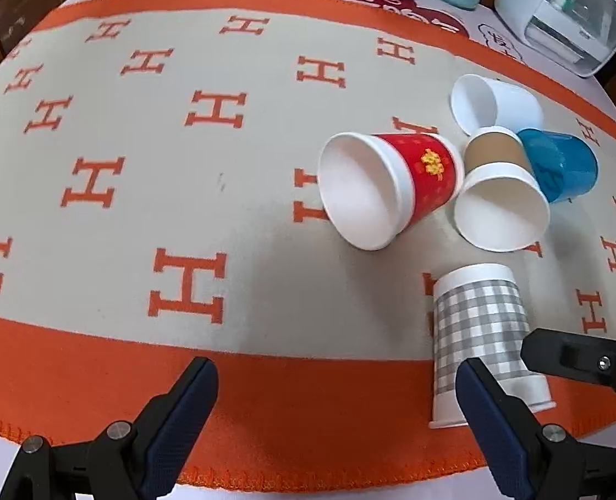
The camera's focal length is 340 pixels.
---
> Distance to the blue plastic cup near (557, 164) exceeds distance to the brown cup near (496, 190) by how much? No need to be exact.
Around 3cm deeper.
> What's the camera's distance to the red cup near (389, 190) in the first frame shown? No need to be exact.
17cm, roughly.
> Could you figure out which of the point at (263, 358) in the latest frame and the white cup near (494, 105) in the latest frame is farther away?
That's the white cup near (494, 105) in the latest frame.
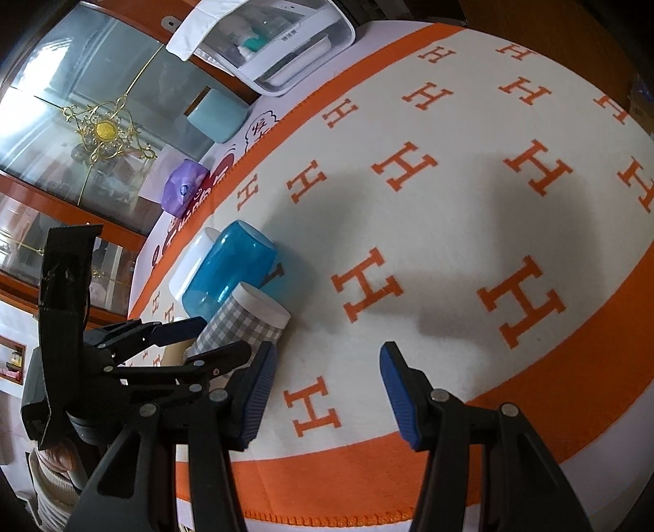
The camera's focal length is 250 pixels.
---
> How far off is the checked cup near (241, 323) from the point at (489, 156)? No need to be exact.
I get 24cm.
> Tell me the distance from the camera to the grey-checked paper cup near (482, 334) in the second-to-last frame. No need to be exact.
About 15cm from the camera.
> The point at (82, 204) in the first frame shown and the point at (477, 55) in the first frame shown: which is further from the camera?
The more distant is the point at (477, 55) in the first frame shown.
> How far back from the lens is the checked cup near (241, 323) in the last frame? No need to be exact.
Roughly 18cm from the viewpoint.
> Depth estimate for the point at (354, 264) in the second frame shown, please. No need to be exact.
It's about 20cm away.
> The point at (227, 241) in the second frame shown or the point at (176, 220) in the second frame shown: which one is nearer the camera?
The point at (227, 241) in the second frame shown is closer.
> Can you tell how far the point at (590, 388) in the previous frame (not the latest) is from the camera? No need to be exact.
About 20cm.
